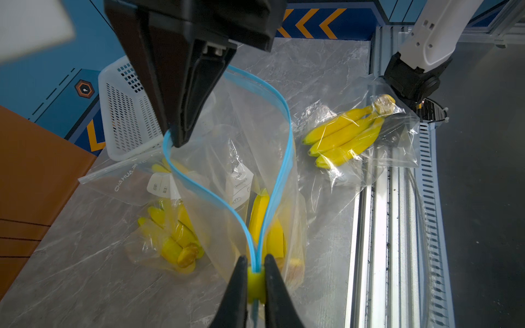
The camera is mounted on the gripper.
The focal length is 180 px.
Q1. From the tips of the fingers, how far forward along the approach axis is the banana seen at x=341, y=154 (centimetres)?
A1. 30.0 centimeters forward.

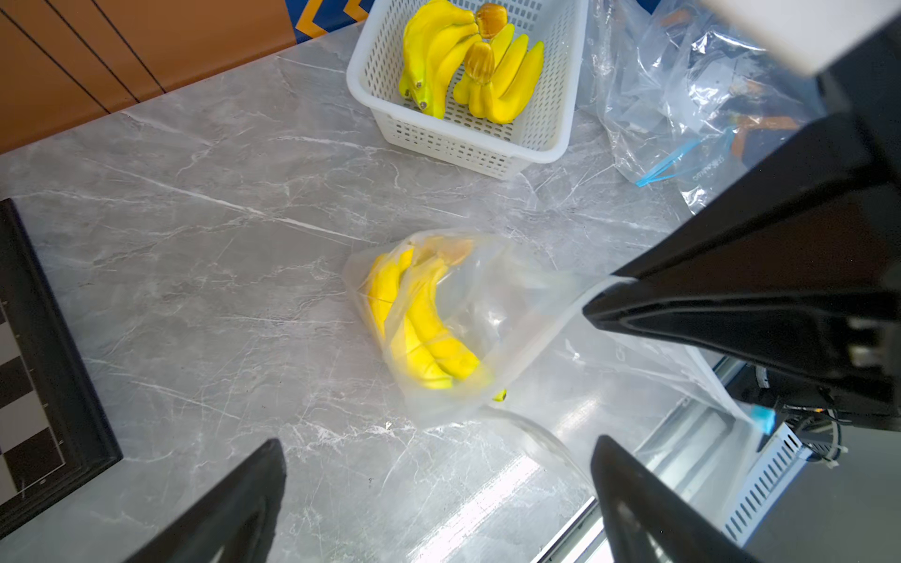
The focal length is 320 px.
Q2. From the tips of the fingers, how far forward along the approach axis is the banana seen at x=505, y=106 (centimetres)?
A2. 42.5 centimeters forward.

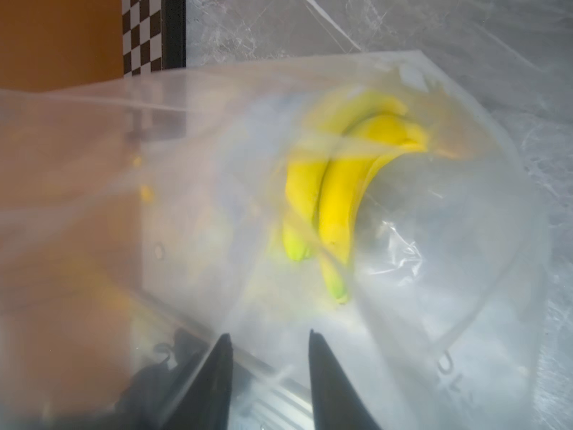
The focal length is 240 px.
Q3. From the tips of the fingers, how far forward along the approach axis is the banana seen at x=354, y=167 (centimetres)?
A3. 15.5 centimeters forward.

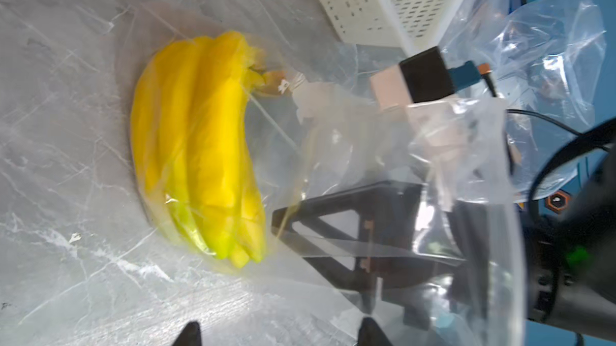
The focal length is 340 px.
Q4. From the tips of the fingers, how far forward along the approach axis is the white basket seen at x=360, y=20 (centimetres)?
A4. 32.8 centimeters forward.

